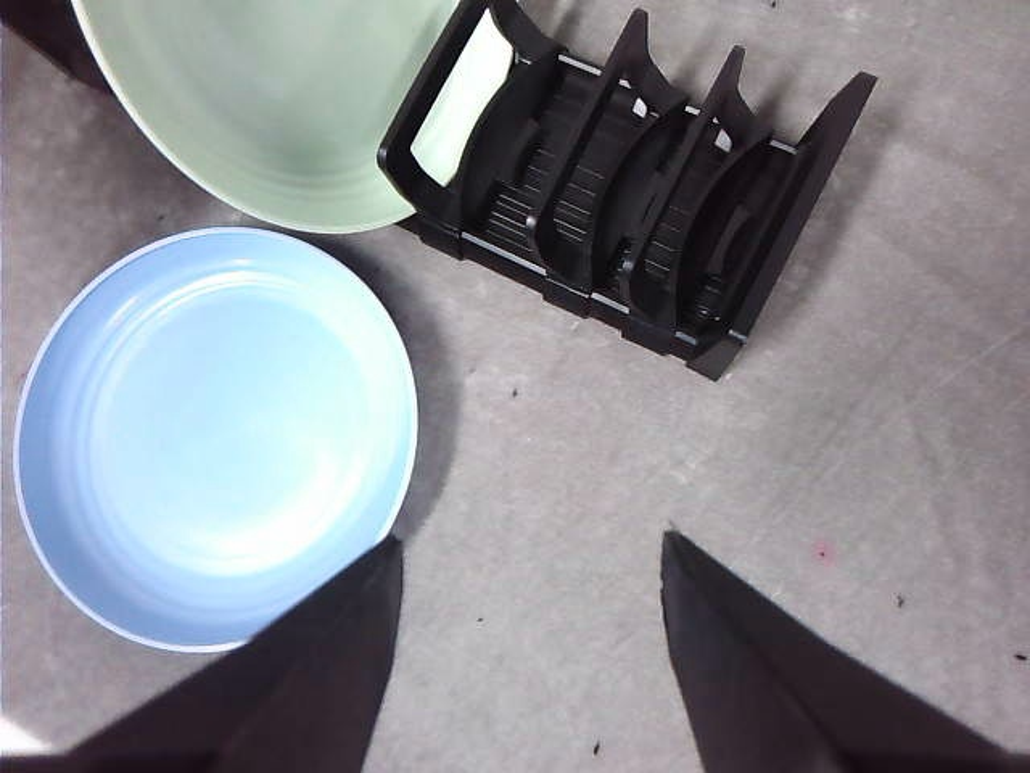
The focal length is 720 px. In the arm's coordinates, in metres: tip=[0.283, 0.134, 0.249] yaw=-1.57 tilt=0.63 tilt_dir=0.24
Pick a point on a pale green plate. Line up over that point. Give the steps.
Pale green plate: at (269, 97)
Going straight down, the gripper lands at: (605, 563)
Error right in the picture ≈ -0.138 m
Error up in the picture ≈ 0.193 m
Picture right, in the arm's axes = (cos(yaw), sin(yaw)) = (cos(-1.57), sin(-1.57)) = (0.001, -1.000)
Picture up, in the arm's axes = (-sin(yaw), cos(yaw)) = (1.000, 0.001)
Move = error right · picture right + error up · picture up = -0.138 · (0.001, -1.000) + 0.193 · (1.000, 0.001) = (0.193, 0.138) m
New position = tip + move = (0.283, 0.134) + (0.193, 0.138) = (0.476, 0.272) m
Length of the move = √(0.193² + 0.138²) = 0.237 m
Lined up before the move (within 0.02 m)? 0.237 ≥ 0.02, so no
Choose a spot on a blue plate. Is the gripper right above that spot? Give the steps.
Blue plate: at (216, 427)
Going straight down, the gripper lands at: (605, 563)
Error right in the picture ≈ -0.192 m
Error up in the picture ≈ 0.063 m
Picture right, in the arm's axes = (cos(yaw), sin(yaw)) = (cos(-1.57), sin(-1.57)) = (0.001, -1.000)
Picture up, in the arm's axes = (-sin(yaw), cos(yaw)) = (1.000, 0.001)
Move = error right · picture right + error up · picture up = -0.192 · (0.001, -1.000) + 0.063 · (1.000, 0.001) = (0.063, 0.192) m
New position = tip + move = (0.283, 0.134) + (0.063, 0.192) = (0.346, 0.326) m
Length of the move = √(0.063² + 0.192²) = 0.202 m
Lined up (within 0.02 m)? 0.202 ≥ 0.02, so no
